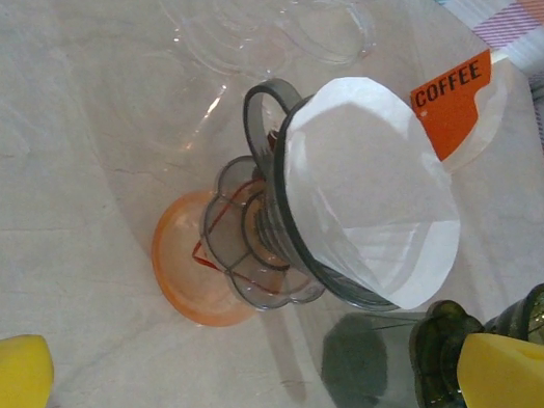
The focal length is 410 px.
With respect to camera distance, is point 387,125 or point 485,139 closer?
point 387,125

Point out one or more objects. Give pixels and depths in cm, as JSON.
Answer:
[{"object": "orange pack", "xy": [455, 98], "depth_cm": 51.2}, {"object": "filter", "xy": [366, 191], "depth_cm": 22.3}, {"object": "dripper", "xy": [268, 264], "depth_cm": 23.6}]

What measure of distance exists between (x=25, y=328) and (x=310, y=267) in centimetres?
18.3

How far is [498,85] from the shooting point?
1.577ft

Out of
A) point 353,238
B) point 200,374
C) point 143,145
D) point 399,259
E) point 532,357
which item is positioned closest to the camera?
point 532,357

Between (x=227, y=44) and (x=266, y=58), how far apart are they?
0.046 metres

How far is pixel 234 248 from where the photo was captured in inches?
8.98

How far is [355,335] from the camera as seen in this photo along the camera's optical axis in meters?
0.367

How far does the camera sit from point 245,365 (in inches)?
12.27

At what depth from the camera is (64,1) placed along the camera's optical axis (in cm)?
30.2

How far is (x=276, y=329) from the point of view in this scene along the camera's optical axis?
13.26 inches

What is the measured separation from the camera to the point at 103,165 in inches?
11.30

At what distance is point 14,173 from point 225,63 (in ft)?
0.696

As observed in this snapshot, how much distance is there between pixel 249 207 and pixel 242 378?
147 mm

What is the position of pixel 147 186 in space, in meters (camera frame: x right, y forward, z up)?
(-0.094, 0.303, 0.013)

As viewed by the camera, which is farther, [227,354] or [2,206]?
[227,354]

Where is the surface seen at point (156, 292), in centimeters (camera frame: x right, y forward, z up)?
(-8.2, 28.5, -6.3)

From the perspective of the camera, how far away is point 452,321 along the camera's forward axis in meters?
0.306
